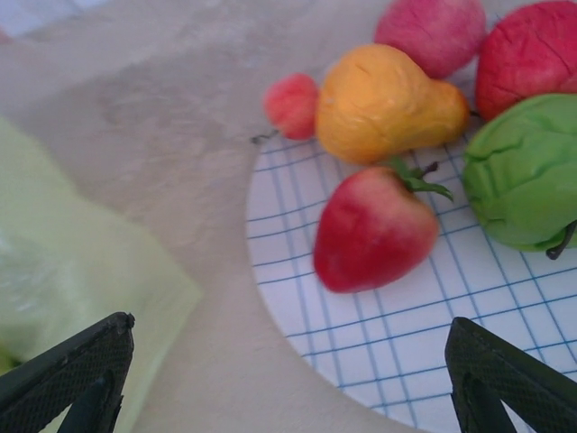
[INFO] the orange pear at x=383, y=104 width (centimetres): 7.5
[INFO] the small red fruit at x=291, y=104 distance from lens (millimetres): 224
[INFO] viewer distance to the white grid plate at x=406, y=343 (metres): 0.193
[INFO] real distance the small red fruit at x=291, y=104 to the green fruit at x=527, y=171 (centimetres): 13.6
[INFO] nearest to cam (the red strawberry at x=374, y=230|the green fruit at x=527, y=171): green fruit
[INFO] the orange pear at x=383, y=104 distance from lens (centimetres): 17.7
